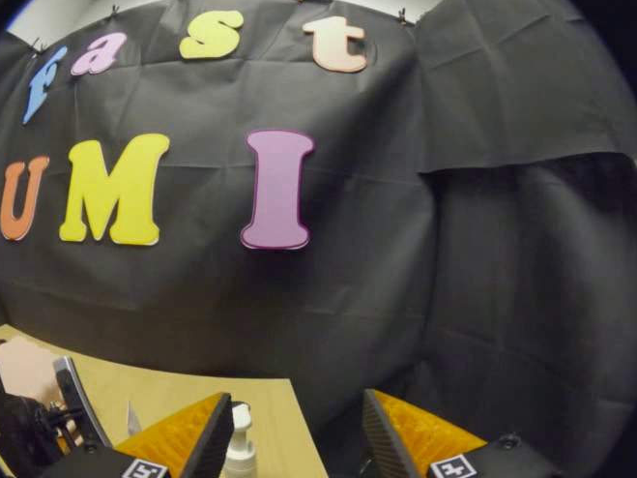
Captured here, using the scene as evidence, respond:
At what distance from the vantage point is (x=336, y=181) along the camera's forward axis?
30.53 inches

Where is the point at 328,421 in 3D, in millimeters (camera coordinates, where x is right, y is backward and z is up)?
(39, -780, -591)

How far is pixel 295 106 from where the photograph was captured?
0.752 metres

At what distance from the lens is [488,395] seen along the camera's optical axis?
22.59 inches

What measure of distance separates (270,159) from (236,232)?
214 millimetres

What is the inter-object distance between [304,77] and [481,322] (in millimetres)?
824

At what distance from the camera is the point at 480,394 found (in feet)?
1.948

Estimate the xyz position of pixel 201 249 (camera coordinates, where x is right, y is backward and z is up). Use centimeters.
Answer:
(-27.0, -70.4, -2.0)

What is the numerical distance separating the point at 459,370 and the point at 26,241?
48.12 inches

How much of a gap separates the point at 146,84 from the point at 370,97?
609 mm

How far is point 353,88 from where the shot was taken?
2.553ft

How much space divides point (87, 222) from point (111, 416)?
21.65 inches

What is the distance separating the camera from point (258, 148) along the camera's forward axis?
728 mm

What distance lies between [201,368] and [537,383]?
2.635 ft

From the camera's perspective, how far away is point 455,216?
76.6cm

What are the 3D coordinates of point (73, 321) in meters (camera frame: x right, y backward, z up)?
(-0.662, -0.645, -0.228)

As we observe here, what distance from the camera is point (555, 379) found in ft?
1.441

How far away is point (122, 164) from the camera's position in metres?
0.675
